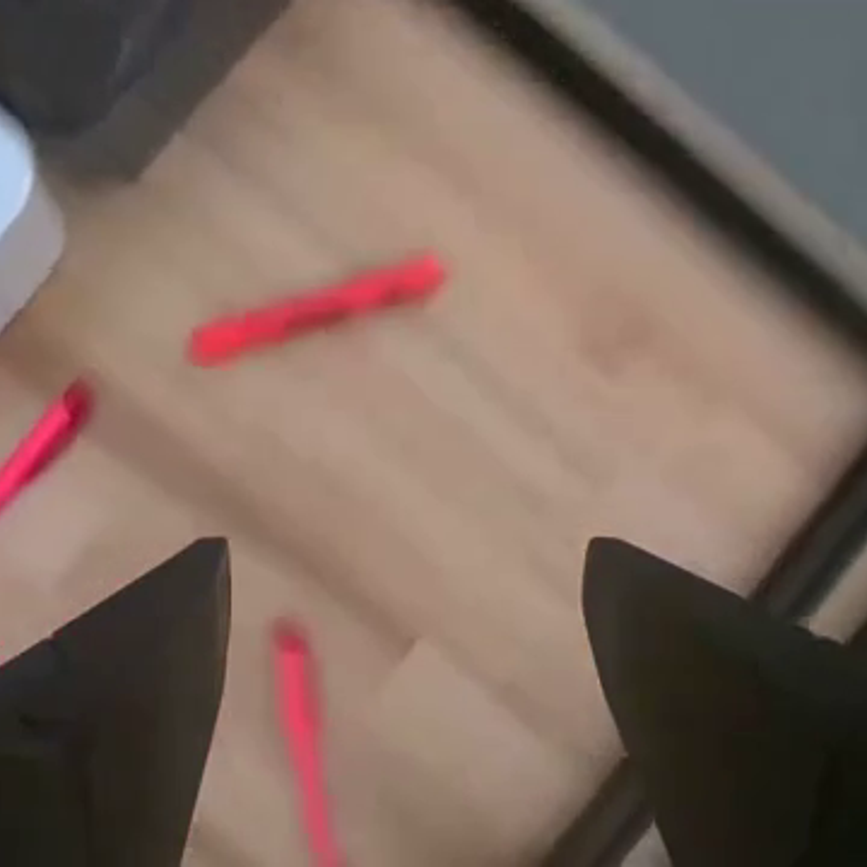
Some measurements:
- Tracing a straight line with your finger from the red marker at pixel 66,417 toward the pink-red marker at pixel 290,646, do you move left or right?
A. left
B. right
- B. right
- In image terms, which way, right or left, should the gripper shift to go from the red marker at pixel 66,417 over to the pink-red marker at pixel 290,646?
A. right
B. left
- A. right
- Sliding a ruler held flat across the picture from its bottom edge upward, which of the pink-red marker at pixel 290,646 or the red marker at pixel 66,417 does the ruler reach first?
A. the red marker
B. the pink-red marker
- B. the pink-red marker
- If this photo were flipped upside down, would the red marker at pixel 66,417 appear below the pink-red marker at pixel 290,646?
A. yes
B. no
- A. yes
